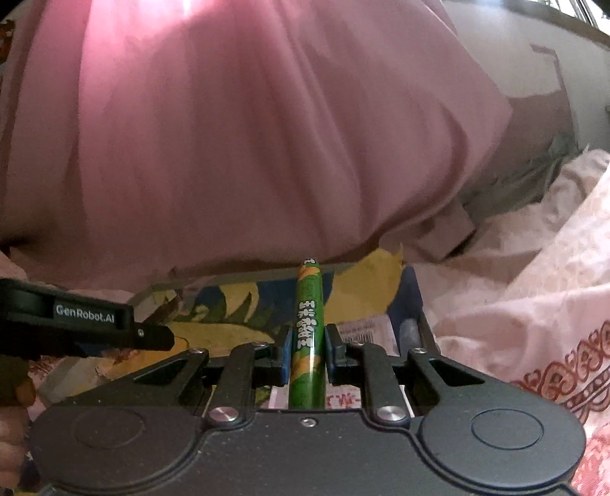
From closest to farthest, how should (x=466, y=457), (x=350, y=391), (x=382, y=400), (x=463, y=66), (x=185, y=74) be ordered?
(x=466, y=457) < (x=382, y=400) < (x=350, y=391) < (x=463, y=66) < (x=185, y=74)

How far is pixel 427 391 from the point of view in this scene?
0.228 feet

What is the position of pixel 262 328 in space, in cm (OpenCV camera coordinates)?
(-4.9, 6.9, 29.5)

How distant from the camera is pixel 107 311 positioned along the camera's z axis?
0.397 ft

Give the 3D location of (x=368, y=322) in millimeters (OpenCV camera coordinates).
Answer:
(56, 55, 258)

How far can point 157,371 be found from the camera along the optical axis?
2.96 inches

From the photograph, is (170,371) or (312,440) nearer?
(312,440)

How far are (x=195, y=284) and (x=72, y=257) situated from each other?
1.915 feet

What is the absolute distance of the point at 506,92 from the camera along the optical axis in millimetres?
410

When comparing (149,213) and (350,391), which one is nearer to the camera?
(350,391)

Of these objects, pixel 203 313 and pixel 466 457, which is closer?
pixel 466 457

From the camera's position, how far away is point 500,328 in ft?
0.525

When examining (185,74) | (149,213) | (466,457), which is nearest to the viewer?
(466,457)

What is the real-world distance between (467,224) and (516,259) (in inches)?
5.74

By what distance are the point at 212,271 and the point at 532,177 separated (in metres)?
0.632

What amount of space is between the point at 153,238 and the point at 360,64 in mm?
512

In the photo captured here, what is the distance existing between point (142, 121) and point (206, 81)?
6.21 inches

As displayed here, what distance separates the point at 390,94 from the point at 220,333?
36.1 centimetres

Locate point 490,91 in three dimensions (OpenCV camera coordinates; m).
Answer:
(0.259, -0.244, 0.287)

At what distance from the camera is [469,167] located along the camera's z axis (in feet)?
1.050

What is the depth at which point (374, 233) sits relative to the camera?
401mm

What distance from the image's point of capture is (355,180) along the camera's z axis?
1.225 ft

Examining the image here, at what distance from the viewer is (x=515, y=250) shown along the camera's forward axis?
0.269 metres
